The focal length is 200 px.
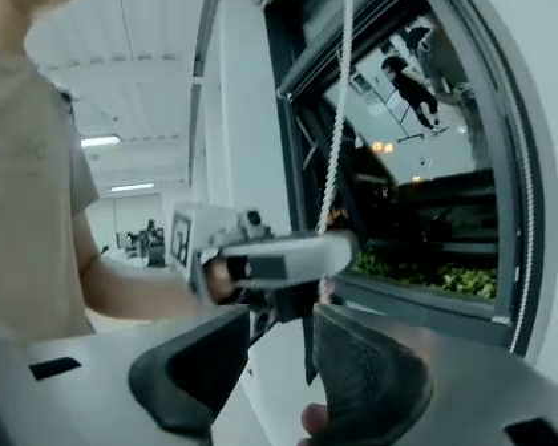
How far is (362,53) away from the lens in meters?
0.537

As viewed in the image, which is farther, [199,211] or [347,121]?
[347,121]

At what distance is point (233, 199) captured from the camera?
0.771 meters

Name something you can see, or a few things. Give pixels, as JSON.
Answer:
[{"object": "chain", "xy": [336, 140]}]

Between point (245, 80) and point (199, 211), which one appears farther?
point (245, 80)

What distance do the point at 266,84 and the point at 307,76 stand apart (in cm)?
23.9

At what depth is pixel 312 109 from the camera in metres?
0.886

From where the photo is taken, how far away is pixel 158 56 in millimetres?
1412

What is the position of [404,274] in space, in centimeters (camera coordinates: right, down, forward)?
(57.9, 24.5, 83.8)

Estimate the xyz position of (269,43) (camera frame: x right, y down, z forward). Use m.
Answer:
(-0.054, -0.967, 0.844)

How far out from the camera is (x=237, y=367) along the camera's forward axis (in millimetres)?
92

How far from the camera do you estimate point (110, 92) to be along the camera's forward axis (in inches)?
65.99

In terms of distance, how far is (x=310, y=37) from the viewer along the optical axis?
0.952 metres

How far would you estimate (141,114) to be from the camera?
2323mm

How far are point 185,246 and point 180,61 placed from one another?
90.36 inches

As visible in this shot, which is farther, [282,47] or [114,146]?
[114,146]

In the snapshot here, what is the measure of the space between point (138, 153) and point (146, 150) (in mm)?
225

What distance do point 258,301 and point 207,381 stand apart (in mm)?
144
